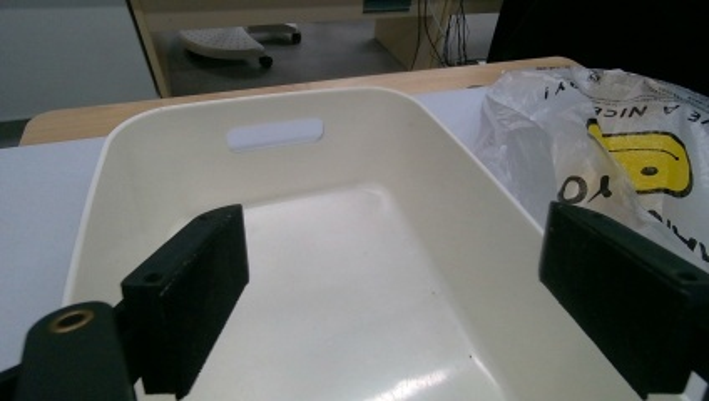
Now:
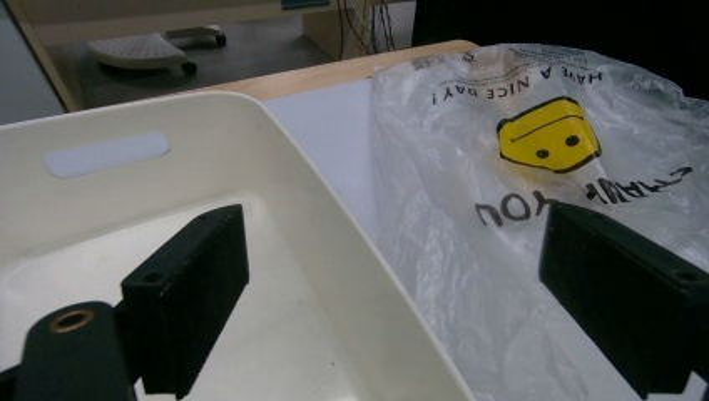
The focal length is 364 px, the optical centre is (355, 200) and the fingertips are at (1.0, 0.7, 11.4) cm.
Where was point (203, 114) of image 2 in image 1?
[358, 107]
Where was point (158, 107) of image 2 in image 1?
[324, 97]
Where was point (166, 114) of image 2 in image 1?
[329, 104]
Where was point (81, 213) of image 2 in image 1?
[238, 185]
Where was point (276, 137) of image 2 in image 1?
[434, 136]
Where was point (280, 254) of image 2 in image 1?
[409, 247]
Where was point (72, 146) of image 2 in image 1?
[249, 124]
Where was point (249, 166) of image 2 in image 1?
[387, 160]
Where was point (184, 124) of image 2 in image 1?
[341, 114]
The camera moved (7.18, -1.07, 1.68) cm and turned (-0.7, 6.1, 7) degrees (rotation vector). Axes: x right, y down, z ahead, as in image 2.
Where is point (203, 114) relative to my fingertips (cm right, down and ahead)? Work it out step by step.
Same point in image 1: (358, 107)
Lens distortion: small
Corrected for the turn = (358, 107) rotated by (0.7, -6.1, -7) degrees = (307, 104)
Parallax in x = 307 − 203 = 104 px
Pixels from centre = 307 − 355 = -48 px
Depth = (focal length × move right − pixels from centre × move ahead) ÷ parallax = (364 × 7.18 − (-48) × 1.68) ÷ 104 = (2613.52 − (-80.64)) ÷ 104 = 2694.16 ÷ 104 = 25.9 cm
Right of the camera = (x − centre x) × depth ÷ focal length = (203 − 355) × 25.9 ÷ 364 = -10.8 cm
Down from the camera = (y − centre y) × depth ÷ focal length = (114 − 200) × 25.9 ÷ 364 = -6.1 cm
From the fingertips = (right, down, depth) − fingertips = (-10.8, -6.1, 25.9) − (1.0, 0.7, 11.4) = (-11.8, -6.8, 14.5) cm
Is that point where the fingertips would close? no
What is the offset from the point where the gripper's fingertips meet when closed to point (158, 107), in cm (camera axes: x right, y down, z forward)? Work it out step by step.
Same point in image 1: (324, 97)
Lens distortion: small
Corrected for the turn = (324, 97) rotated by (0.7, -6.1, -7) degrees = (271, 97)
Parallax in x = 271 − 158 = 113 px
Pixels from centre = 271 − 355 = -84 px
Depth = (focal length × move right − pixels from centre × move ahead) ÷ parallax = (364 × 7.18 − (-84) × 1.68) ÷ 113 = (2613.52 − (-141.12)) ÷ 113 = 2754.64 ÷ 113 = 24.4 cm
Right of the camera ≈ -13.4 cm
Down from the camera ≈ -6.3 cm
From the fingertips = (right, down, depth) − fingertips = (-13.4, -6.3, 24.4) − (1.0, 0.7, 11.4) = (-14.4, -7.0, 13.0) cm
Is that point where the fingertips would close? no
